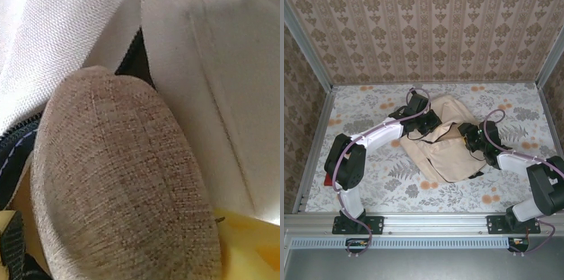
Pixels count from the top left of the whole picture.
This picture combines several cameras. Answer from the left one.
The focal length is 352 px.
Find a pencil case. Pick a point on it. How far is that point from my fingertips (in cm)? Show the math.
Where the fingertips would meet: pixel (108, 225), depth ≈ 9.3 cm
Pencil case: pixel (119, 173), depth ≈ 7.0 cm
Ahead = object depth - fingertip depth = 7.0 - 9.3 = -2.3 cm
Right of the fingertips ≈ 0.2 cm
Down from the fingertips ≈ -1.9 cm
Distance = sqrt(ahead^2 + right^2 + down^2) = sqrt((-2.3)^2 + 0.2^2 + (-1.9)^2) = 3.0 cm
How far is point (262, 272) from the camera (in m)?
0.060
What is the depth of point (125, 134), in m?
0.073
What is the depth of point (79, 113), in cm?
7.7
